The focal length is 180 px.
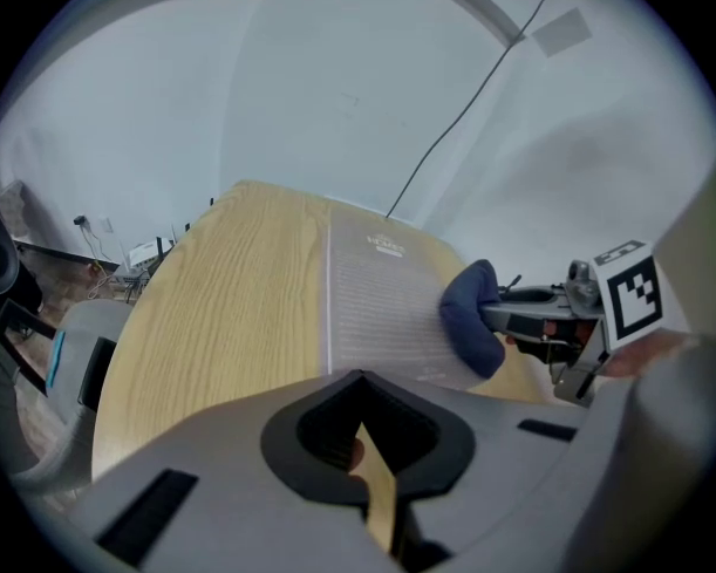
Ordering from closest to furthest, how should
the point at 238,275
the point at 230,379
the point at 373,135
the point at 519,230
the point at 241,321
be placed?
1. the point at 230,379
2. the point at 241,321
3. the point at 238,275
4. the point at 519,230
5. the point at 373,135

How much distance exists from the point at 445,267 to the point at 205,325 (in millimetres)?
446

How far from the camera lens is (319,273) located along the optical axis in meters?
0.217

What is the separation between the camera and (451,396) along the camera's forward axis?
7.1 centimetres

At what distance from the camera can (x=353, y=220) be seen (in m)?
0.363

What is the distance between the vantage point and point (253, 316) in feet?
0.485

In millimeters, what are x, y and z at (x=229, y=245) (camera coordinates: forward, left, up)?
(188, 159, 50)

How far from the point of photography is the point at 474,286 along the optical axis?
171 millimetres

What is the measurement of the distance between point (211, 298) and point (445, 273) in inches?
16.32

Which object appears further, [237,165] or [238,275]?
[237,165]

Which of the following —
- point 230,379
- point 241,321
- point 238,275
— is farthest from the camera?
point 238,275

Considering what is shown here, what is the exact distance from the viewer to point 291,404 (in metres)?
0.066

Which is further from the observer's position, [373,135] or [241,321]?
[373,135]

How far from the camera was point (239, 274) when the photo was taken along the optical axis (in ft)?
0.555

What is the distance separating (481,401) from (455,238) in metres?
0.603

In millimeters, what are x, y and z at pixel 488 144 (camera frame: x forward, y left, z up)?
(369, -389, 425)

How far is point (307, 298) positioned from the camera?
0.187 m

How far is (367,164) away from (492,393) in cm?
60.3

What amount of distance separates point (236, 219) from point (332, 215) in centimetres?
18.1

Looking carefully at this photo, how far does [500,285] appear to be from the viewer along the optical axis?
390 millimetres

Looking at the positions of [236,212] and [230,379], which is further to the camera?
[236,212]

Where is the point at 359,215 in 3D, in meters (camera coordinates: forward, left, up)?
(0.400, -0.003, 0.169)

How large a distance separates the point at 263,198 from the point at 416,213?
0.505 m
